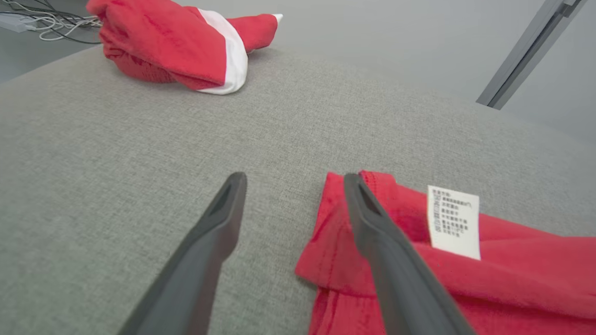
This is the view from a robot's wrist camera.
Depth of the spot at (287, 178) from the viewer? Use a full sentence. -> The camera sees the spot at (287, 178) at a depth of 0.179 m.
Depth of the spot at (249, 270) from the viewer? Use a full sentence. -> The camera sees the spot at (249, 270) at a depth of 0.135 m.
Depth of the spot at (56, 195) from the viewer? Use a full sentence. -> The camera sees the spot at (56, 195) at a depth of 0.150 m.
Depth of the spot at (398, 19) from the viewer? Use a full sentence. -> The camera sees the spot at (398, 19) at a depth of 0.549 m.
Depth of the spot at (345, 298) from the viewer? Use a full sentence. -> The camera sees the spot at (345, 298) at a depth of 0.126 m.
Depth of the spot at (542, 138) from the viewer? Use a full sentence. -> The camera sees the spot at (542, 138) at a depth of 0.277 m.
